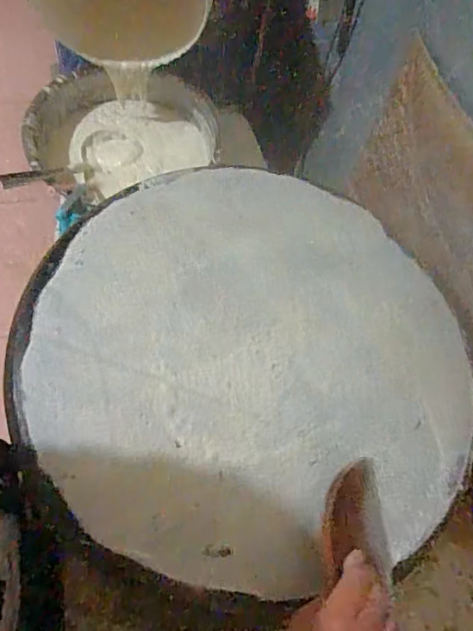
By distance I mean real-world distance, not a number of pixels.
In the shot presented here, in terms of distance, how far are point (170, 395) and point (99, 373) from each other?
0.086 m

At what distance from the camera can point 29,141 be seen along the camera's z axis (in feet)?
3.043

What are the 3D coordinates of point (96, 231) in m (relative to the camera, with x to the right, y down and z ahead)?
(-0.187, -0.111, 0.628)

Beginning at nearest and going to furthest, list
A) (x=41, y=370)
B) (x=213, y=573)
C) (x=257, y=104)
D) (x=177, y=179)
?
(x=213, y=573) < (x=41, y=370) < (x=177, y=179) < (x=257, y=104)

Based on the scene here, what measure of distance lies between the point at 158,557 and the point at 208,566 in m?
0.050

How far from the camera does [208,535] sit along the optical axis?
0.500 m

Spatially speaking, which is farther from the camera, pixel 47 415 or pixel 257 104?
pixel 257 104

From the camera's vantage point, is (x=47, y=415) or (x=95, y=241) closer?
(x=47, y=415)

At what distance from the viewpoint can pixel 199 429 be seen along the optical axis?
0.536 meters

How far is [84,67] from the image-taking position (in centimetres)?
96.0

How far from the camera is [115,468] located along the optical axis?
513mm

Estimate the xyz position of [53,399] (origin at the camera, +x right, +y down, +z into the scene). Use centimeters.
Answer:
(-20.2, 9.2, 53.9)

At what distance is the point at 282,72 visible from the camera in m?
1.008

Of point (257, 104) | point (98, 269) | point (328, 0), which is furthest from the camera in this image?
point (257, 104)

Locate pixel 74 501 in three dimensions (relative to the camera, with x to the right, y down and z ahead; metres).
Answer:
(-0.162, 0.183, 0.496)

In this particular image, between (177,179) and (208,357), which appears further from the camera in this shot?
(177,179)

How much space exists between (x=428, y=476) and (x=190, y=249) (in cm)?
38.4

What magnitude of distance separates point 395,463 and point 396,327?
0.169m

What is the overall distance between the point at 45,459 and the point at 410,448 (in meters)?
0.391

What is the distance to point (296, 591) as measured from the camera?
0.484 meters

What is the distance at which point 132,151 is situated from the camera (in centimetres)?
101.7

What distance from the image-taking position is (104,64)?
93.7 centimetres

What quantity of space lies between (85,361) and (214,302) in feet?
0.551
